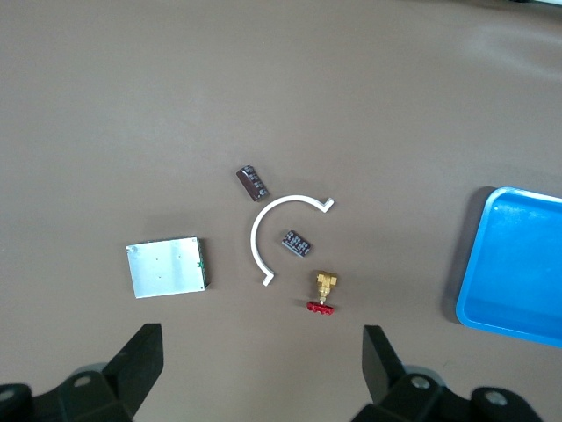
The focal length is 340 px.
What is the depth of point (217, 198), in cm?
63.1
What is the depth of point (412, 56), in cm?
60.0
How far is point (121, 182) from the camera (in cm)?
63.0
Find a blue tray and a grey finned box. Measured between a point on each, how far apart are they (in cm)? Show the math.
Blue tray: at (510, 296), depth ~ 64.0 cm
Grey finned box: at (167, 267), depth ~ 60.8 cm
Offset across the image ~ 64.2 cm
Depth offset = 64.0 - 60.8 = 3.2 cm
Straight-line distance = sqrt(offset across the image**2 + depth offset**2) = sqrt(64.2**2 + 3.2**2) = 64.3 cm
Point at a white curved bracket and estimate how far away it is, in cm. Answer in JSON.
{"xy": [291, 198], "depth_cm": 61.8}
